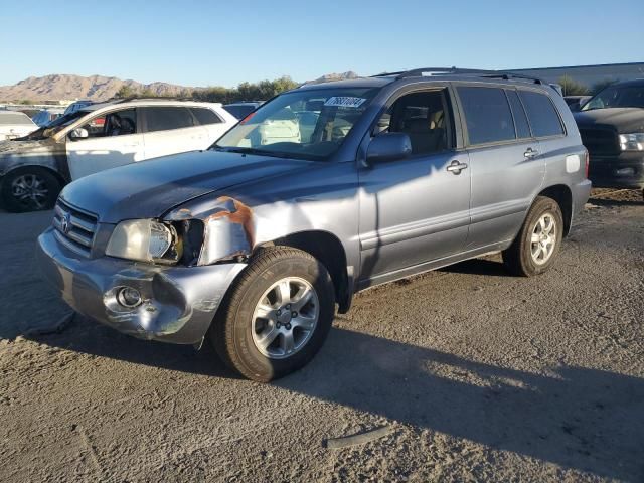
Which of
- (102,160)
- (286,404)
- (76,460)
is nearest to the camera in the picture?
(76,460)

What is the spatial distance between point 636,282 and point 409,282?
209 cm

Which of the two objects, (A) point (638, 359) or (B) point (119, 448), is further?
(A) point (638, 359)

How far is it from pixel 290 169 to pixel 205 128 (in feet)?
20.7

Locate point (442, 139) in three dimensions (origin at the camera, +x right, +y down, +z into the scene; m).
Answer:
(0.95, -0.80, 4.54)

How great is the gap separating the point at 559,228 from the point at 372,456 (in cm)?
363

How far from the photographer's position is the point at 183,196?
329 cm

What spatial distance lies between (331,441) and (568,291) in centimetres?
309

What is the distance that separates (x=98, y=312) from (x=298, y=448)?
1.33m

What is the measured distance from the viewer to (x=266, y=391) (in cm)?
338

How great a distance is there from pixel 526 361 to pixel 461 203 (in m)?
1.31

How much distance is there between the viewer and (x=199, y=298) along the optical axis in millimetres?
3080

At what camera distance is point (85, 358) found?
3762 mm

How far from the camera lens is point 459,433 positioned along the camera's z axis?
9.74 feet

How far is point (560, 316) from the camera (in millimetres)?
4504

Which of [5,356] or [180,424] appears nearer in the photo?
[180,424]

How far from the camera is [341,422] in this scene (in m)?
3.07

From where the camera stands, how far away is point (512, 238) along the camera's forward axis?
516 centimetres

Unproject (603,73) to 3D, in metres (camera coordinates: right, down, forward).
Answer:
(20.07, -11.95, 41.12)

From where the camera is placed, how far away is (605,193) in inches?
406

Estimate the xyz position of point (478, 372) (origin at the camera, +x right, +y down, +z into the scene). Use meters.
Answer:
(0.98, 0.82, 3.60)

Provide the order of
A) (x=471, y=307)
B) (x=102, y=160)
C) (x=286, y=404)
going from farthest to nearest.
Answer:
(x=102, y=160), (x=471, y=307), (x=286, y=404)

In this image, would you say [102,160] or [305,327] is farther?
[102,160]
